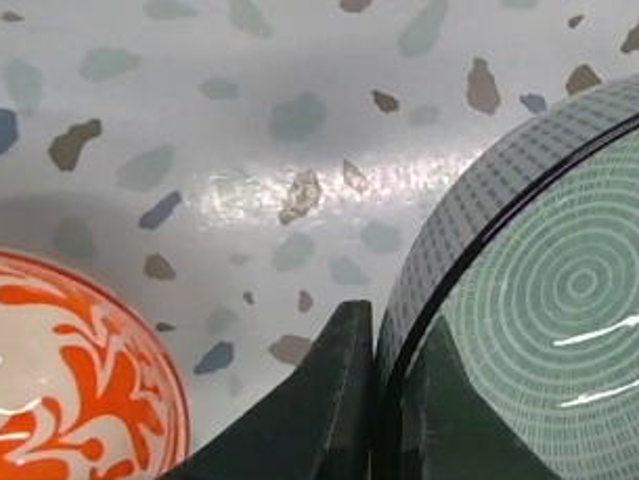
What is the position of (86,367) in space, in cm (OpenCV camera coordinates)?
(-7.2, 4.0, 27.1)

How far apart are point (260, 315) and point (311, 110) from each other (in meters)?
0.075

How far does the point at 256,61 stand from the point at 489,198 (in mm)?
169

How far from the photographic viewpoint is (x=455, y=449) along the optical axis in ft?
0.276

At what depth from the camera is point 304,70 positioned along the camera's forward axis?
26.9 centimetres

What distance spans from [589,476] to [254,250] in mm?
149

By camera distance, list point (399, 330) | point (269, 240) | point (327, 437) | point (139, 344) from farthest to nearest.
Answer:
point (269, 240)
point (139, 344)
point (399, 330)
point (327, 437)

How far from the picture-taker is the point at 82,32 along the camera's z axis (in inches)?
9.96

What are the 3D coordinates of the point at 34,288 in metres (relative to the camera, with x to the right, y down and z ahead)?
(-0.083, 0.014, 0.256)

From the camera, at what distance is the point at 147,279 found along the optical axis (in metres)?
0.284

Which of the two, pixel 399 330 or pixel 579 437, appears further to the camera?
pixel 579 437

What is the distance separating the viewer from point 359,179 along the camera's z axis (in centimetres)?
28.5

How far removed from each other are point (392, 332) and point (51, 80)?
176 mm

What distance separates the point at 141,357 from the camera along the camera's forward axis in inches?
9.77

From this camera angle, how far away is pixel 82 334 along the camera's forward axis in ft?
0.873

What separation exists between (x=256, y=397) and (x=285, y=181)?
82mm

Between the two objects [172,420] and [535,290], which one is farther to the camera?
[172,420]

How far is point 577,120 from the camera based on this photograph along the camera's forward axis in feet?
0.369

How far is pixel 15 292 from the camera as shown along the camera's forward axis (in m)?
0.258

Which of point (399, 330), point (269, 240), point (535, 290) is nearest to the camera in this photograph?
point (399, 330)

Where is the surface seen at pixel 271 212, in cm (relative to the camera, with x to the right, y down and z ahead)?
(-1.6, -1.0, 28.3)

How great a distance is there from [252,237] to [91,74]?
2.89 inches

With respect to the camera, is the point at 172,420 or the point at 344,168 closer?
the point at 172,420
